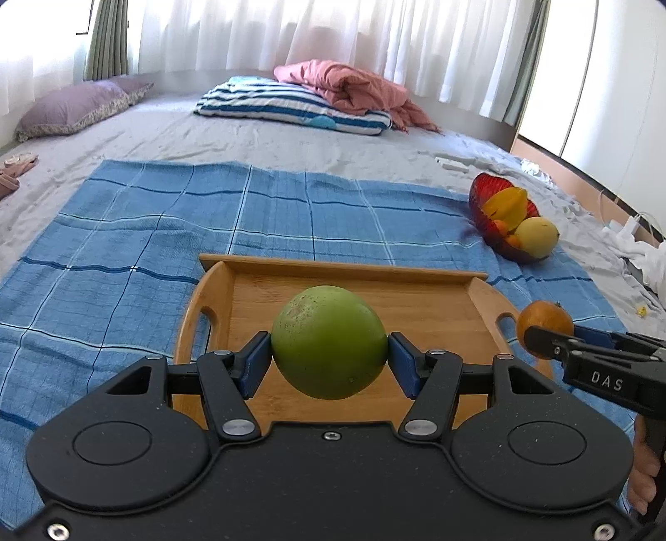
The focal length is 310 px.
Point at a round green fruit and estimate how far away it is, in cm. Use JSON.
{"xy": [329, 341], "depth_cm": 12.7}
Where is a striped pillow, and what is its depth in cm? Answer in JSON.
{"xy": [291, 104], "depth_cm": 96.0}
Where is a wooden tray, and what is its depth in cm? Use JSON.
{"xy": [341, 268], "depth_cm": 35.8}
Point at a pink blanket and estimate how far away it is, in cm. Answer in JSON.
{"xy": [354, 87], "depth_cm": 96.7}
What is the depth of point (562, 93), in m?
1.059
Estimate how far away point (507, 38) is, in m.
1.245
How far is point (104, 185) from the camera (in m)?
0.417
